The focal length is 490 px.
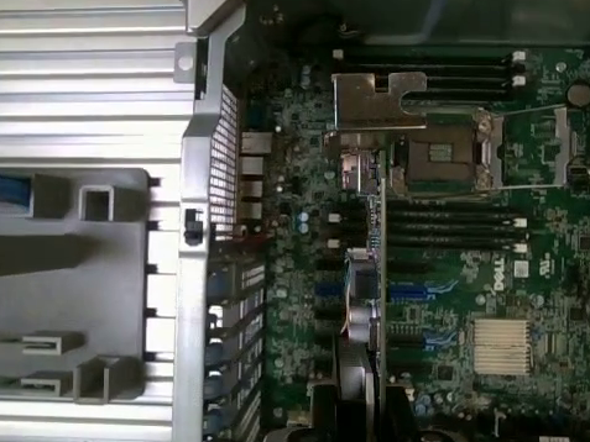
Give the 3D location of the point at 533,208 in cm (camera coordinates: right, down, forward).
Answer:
(19.7, -1.1, 39.1)

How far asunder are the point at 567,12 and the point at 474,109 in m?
0.096

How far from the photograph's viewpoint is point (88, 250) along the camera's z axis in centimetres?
45.3

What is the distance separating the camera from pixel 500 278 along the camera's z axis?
0.393 meters

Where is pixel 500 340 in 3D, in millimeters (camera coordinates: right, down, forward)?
(167, 97, 387)

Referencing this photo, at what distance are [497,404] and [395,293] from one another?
4.86 inches

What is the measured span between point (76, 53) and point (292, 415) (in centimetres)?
38.5

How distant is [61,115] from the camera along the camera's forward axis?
46.6 centimetres

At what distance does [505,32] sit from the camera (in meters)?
0.374

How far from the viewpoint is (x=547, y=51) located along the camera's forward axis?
39.5 centimetres

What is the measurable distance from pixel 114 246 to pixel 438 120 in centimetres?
30.8

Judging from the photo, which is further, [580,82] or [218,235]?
[580,82]

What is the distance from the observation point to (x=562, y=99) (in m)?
0.391

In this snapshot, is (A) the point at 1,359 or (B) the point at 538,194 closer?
(B) the point at 538,194

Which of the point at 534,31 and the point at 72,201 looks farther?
the point at 72,201

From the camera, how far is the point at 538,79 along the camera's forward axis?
0.394m

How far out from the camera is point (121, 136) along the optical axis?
0.460m
